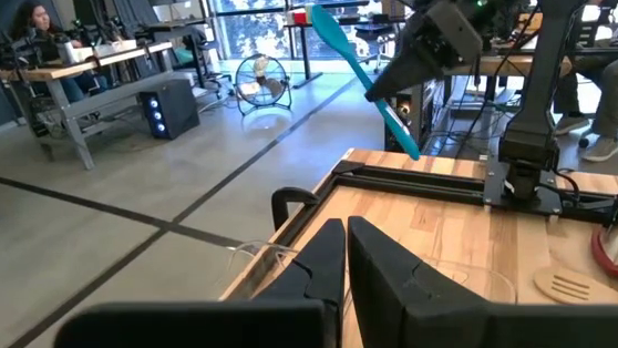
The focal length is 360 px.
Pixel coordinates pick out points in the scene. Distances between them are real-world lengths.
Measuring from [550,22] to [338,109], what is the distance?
3.342 m

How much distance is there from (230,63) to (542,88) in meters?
5.249

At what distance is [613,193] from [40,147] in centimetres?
450.1

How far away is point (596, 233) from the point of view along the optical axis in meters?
0.559

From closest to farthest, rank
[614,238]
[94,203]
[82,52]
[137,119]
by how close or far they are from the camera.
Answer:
[614,238]
[94,203]
[82,52]
[137,119]

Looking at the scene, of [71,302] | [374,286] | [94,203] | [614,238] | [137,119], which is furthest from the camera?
[137,119]

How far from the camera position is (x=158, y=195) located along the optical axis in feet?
8.529

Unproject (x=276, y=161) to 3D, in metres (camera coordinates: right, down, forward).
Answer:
(-0.262, -0.103, 2.901)

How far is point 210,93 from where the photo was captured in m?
4.680

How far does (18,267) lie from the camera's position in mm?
2035

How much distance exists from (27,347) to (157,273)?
0.583 m

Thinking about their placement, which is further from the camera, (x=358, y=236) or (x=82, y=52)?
(x=82, y=52)

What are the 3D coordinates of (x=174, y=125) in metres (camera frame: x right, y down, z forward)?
(-1.312, -0.470, 3.512)

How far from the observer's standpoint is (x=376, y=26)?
430.7cm

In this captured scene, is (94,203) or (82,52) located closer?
(94,203)

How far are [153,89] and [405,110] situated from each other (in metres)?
2.311

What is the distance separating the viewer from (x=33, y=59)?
2856 mm

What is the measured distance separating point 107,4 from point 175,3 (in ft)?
2.309

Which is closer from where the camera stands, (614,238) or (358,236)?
(358,236)

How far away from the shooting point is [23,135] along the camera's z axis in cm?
407.8

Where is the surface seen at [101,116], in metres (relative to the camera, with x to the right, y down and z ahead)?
(-1.969, -0.541, 3.407)

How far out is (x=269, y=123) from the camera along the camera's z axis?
367.6 cm

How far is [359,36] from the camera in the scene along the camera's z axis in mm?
4514
